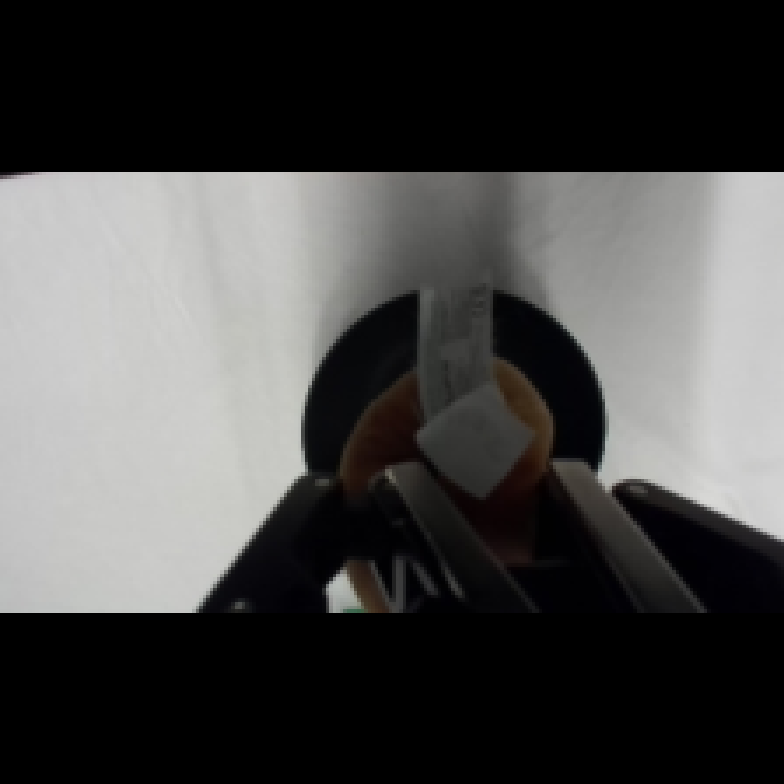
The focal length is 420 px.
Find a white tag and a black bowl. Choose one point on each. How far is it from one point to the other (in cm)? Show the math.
White tag: pixel (477, 439), depth ≈ 12.2 cm
Black bowl: pixel (379, 348), depth ≈ 23.4 cm
Offset in the image plane ≈ 5.1 cm
Depth offset = 23.4 − 12.2 = 11.2 cm
Straight-line distance = √(offset in the image plane² + depth offset²) = √(5.1² + 11.2²) = 12.3 cm
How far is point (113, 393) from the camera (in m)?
0.306
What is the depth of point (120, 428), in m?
0.312
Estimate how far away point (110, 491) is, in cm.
32.4
